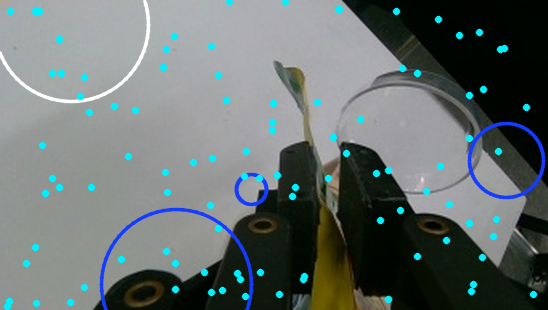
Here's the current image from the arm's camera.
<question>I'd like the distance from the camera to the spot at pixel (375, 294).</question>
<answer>The camera is 8 centimeters from the spot at pixel (375, 294).</answer>
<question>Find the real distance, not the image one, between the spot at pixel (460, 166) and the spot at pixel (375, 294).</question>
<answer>About 14 centimeters.</answer>
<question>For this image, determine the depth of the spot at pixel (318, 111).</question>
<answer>I'd estimate 36 centimeters.</answer>
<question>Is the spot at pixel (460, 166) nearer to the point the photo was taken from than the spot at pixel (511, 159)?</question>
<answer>Yes.</answer>
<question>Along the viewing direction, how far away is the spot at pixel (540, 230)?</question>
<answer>It's 121 centimeters away.</answer>
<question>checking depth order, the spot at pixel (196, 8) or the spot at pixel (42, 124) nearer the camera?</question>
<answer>I'd say the spot at pixel (42, 124).</answer>
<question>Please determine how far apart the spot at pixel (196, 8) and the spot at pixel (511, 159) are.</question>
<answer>It comes to 155 centimeters.</answer>
